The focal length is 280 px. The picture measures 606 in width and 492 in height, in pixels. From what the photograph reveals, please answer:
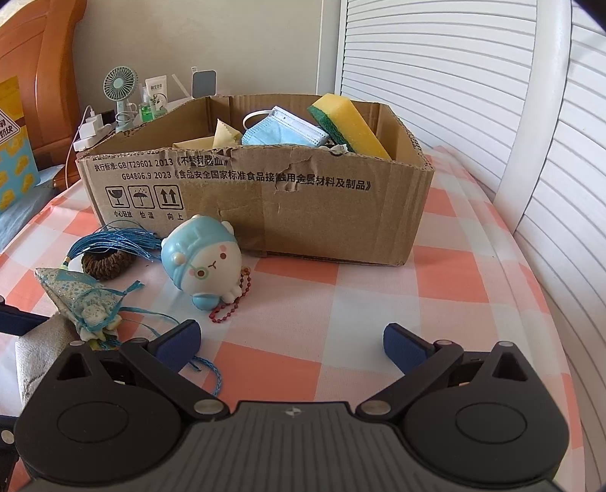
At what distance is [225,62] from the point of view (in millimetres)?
764

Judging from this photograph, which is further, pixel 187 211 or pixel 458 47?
pixel 458 47

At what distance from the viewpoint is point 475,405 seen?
48 millimetres

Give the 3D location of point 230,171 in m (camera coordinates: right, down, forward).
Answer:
(-0.042, -0.044, 0.159)

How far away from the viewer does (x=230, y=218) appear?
18.0 cm

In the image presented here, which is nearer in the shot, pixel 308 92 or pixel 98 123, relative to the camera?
pixel 98 123

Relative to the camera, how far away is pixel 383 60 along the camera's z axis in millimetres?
565

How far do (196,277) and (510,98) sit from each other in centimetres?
42.8

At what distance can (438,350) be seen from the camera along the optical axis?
0.298 feet

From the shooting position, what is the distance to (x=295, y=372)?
134 mm

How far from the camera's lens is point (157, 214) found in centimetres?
18.4

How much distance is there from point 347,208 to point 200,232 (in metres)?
0.09

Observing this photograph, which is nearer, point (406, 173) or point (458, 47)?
point (406, 173)

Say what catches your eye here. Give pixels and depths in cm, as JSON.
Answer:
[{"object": "blue-white squishy toy", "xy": [204, 261], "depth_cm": 14.4}, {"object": "yellow-green sponge", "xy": [352, 124], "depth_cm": 21.6}, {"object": "cardboard box", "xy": [322, 212], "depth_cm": 16.9}, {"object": "yellow cloth", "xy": [223, 136], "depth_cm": 26.8}, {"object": "blue face mask", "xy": [282, 130], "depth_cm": 25.7}, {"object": "small fan", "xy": [118, 90], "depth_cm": 57.0}]

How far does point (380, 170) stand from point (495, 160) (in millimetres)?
315

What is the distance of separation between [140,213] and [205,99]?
246 millimetres

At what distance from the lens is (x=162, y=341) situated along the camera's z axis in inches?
3.80

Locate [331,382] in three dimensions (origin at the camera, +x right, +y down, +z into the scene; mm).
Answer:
(15, 68, 130)
